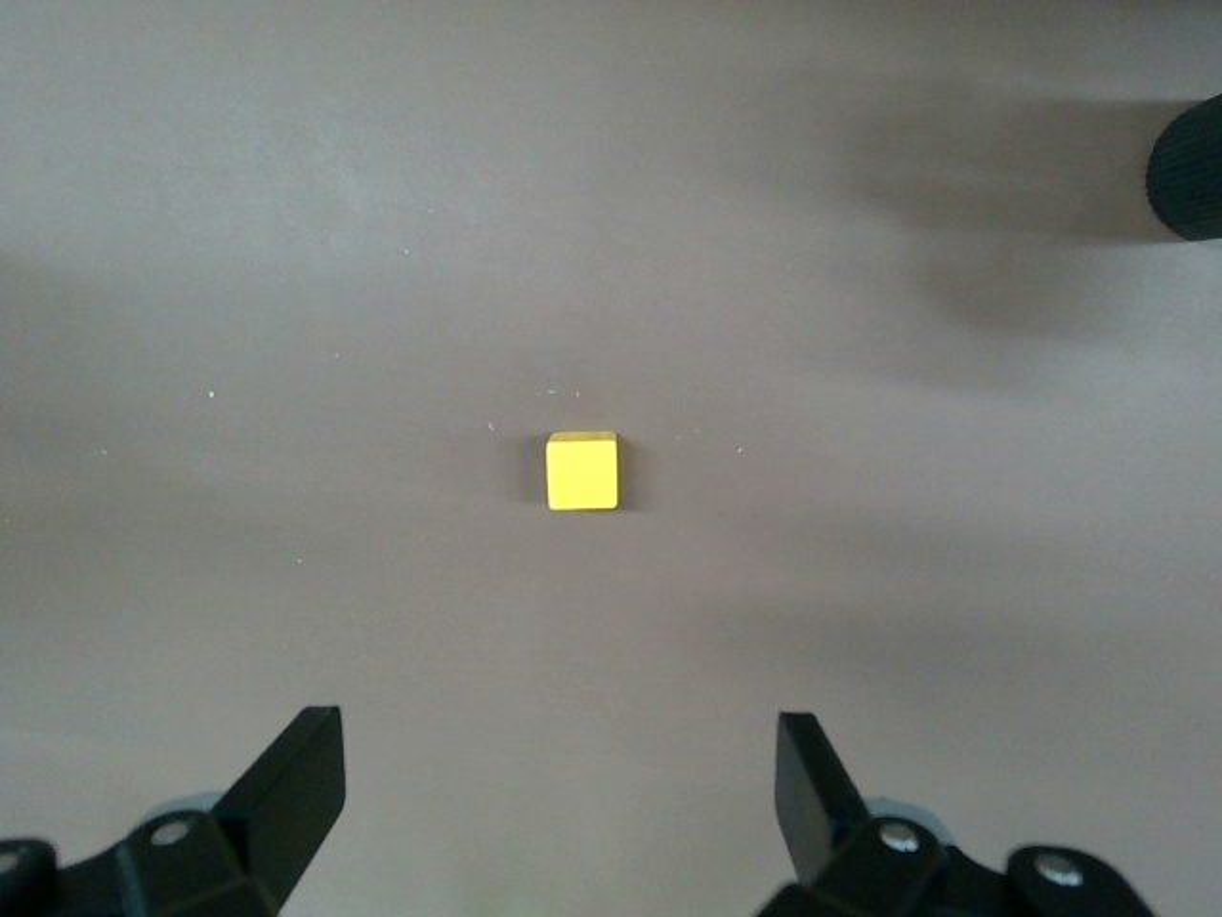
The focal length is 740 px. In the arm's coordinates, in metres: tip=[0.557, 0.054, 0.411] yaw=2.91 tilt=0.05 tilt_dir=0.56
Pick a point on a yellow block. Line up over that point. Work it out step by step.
Yellow block: at (583, 459)
Going straight down, the gripper lands at: (614, 468)
Error right in the picture ≈ -0.022 m
Error up in the picture ≈ 0.007 m
Picture right, in the arm's axes = (cos(yaw), sin(yaw)) = (cos(2.91), sin(2.91)) = (-0.973, 0.230)
Picture up, in the arm's axes = (-sin(yaw), cos(yaw)) = (-0.230, -0.973)
Move = error right × picture right + error up × picture up = -0.022 × (-0.973, 0.230) + 0.007 × (-0.230, -0.973) = (0.020, -0.012) m
Goal = tip + move = (0.557, 0.054) + (0.020, -0.012) = (0.577, 0.042) m
Distance to move = √(0.020² + (-0.012)²) = 0.023 m
Already lined up (within 0.02 m)? 0.023 ≥ 0.02, so no
